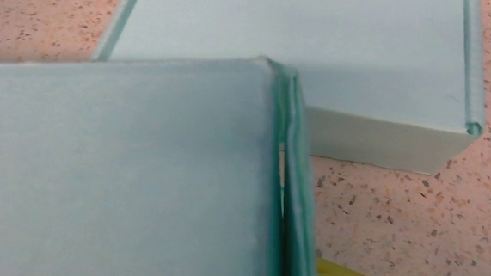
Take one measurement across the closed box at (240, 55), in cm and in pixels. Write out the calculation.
Real size ≈ 15.3 cm
Endpoints: (94, 55), (481, 55)
Apparent size = 481 - 94 = 387 px
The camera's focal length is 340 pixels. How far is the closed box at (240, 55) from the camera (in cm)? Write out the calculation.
Depth = focal length × real size / apparent size = 340 × 15.3 / 387 = 13.4 cm
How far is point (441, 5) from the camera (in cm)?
14.0
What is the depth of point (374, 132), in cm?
12.9
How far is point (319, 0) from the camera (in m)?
0.142
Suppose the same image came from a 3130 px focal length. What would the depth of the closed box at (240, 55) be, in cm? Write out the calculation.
Depth = focal length × real size / apparent size = 3130 × 15.3 / 387 = 123.7 cm
